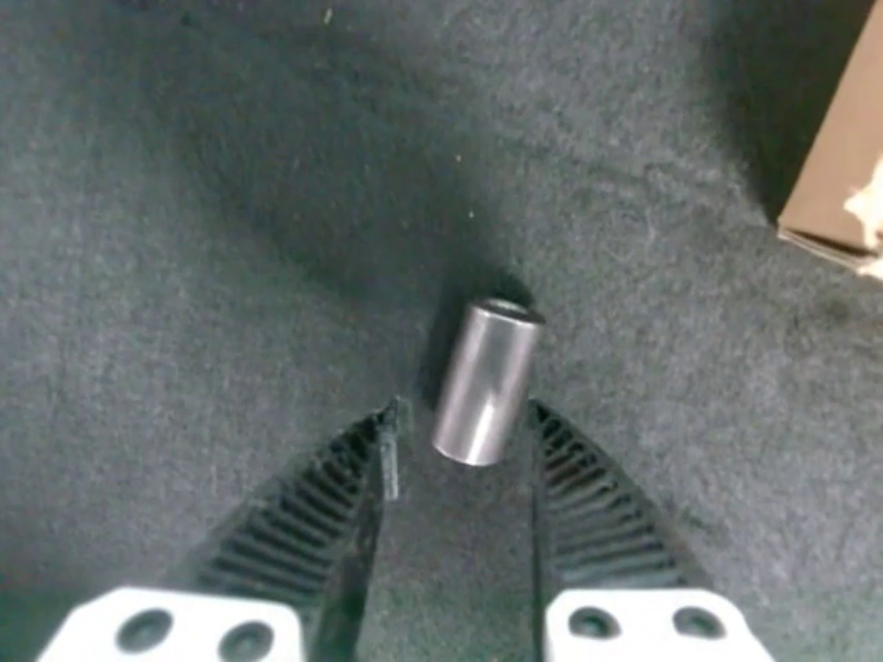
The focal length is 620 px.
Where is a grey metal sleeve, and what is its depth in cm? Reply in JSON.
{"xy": [486, 378], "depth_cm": 13.4}
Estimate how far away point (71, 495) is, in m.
0.17
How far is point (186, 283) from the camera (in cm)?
15.1
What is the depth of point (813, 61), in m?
0.12
